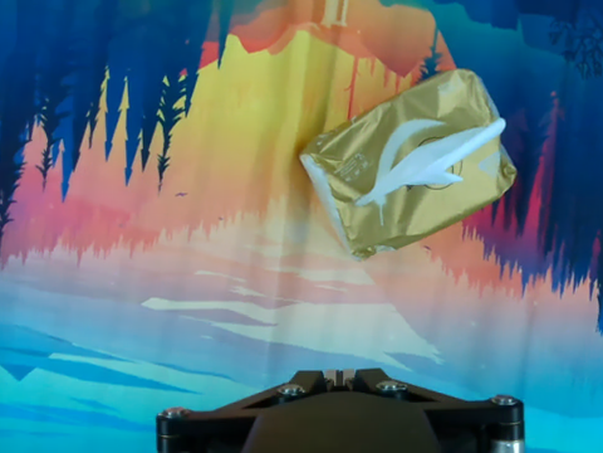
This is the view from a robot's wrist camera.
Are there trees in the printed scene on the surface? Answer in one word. Yes
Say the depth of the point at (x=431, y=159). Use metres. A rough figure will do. 0.35 m.
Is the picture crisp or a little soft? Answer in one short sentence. The picture is a little soft.
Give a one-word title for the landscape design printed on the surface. Forest
